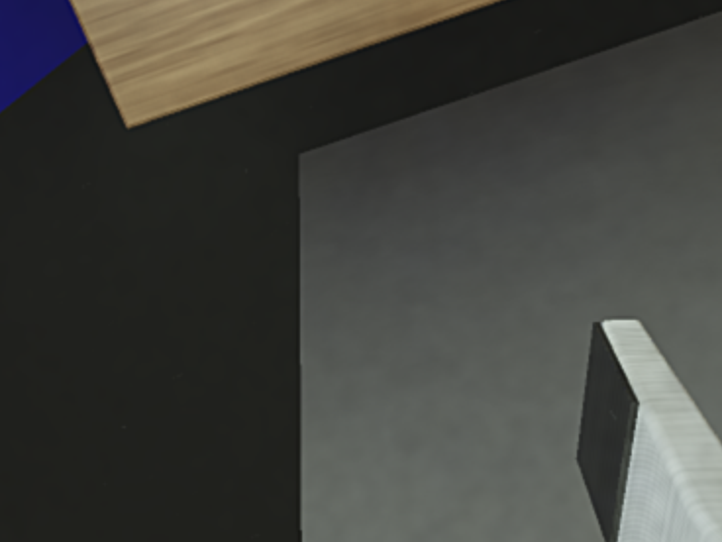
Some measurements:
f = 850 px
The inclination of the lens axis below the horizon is 64°.
